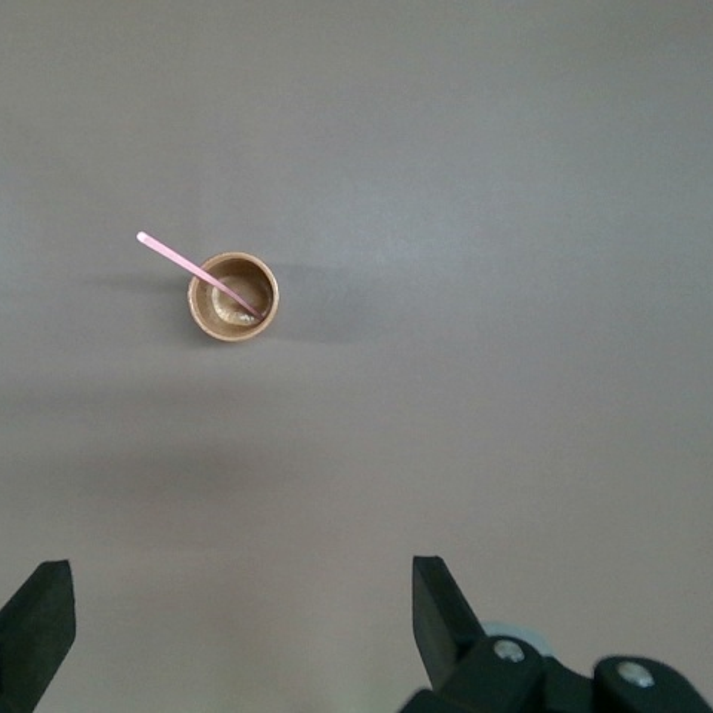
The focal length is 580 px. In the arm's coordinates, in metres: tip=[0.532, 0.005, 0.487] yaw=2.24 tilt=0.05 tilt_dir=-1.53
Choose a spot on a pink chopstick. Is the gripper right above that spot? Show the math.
Pink chopstick: pixel (193, 268)
Going straight down, the gripper lands at: (284, 373)
Offset right in the image ≈ -0.073 m
Offset up in the image ≈ 0.109 m
Image right, in the arm's axes = (cos(yaw), sin(yaw)) = (cos(2.24), sin(2.24)) = (-0.620, 0.784)
Image up, in the arm's axes = (-sin(yaw), cos(yaw)) = (-0.784, -0.620)
Move = offset right × image right + offset up × image up = -0.073 × (-0.620, 0.784) + 0.109 × (-0.784, -0.620) = (-0.040, -0.125) m
Target = tip + move = (0.532, 0.005) + (-0.040, -0.125) = (0.492, -0.120) m
Length of the move = √((-0.040)² + (-0.125)²) = 0.131 m
Lined up (within 0.02 m)? 0.131 ≥ 0.02, so no
